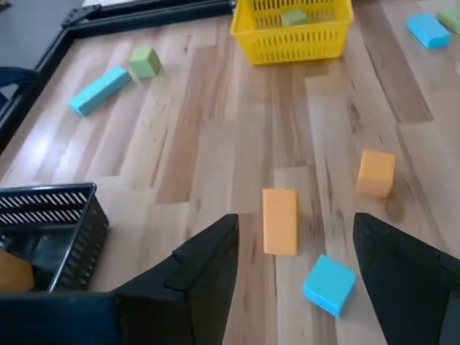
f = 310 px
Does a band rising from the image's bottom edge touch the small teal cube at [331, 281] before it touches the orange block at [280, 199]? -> Yes
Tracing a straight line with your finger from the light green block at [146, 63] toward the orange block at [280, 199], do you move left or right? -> Right
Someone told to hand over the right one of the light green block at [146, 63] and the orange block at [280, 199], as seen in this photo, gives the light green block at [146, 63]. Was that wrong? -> Yes
